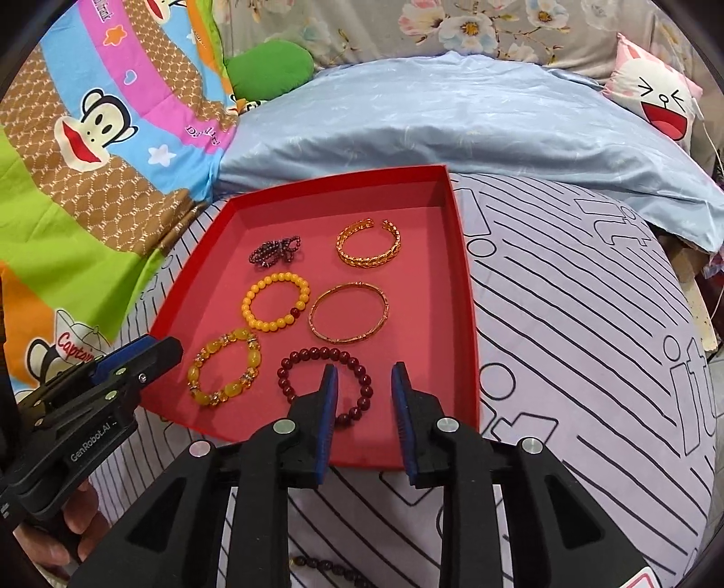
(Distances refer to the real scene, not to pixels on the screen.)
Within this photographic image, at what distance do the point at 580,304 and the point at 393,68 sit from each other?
935mm

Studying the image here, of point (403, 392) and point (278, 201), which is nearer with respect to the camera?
point (403, 392)

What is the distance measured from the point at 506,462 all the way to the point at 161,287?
38.7 cm

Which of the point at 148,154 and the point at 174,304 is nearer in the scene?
the point at 174,304

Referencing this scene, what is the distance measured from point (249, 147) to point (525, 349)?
1.680ft

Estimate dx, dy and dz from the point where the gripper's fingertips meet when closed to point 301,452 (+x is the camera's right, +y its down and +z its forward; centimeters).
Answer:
(-1.9, 0.6, -5.8)

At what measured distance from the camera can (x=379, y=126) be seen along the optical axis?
0.348m

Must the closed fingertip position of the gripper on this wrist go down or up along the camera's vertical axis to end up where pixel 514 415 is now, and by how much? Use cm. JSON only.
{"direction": "down", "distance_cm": 3.0}

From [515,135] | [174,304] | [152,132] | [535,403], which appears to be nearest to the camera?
[535,403]

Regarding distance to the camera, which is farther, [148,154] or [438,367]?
[148,154]

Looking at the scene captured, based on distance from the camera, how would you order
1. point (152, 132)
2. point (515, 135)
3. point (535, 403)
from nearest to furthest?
point (535, 403) < point (515, 135) < point (152, 132)

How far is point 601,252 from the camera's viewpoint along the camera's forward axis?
187 mm

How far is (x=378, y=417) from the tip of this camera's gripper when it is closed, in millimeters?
44

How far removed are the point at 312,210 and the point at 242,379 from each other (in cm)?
18.4

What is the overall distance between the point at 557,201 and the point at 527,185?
1.60 inches

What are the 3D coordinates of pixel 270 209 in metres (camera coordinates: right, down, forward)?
(-0.102, -0.105, 0.285)

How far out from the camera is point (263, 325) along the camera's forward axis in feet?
0.700

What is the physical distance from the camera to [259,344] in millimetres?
207

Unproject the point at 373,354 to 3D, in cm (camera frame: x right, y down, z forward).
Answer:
(0.6, 3.3, 18.5)

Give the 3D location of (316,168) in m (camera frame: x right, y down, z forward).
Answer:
(-0.074, -0.218, 0.408)

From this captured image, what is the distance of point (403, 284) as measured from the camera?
0.701 ft

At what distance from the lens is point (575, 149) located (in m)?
0.274

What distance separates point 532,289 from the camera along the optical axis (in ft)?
0.608

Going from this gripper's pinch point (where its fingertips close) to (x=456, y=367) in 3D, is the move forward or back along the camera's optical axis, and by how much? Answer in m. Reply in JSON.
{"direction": "forward", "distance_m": 0.035}

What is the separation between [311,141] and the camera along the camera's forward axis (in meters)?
0.377

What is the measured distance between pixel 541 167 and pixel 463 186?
169mm

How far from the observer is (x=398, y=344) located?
0.608ft
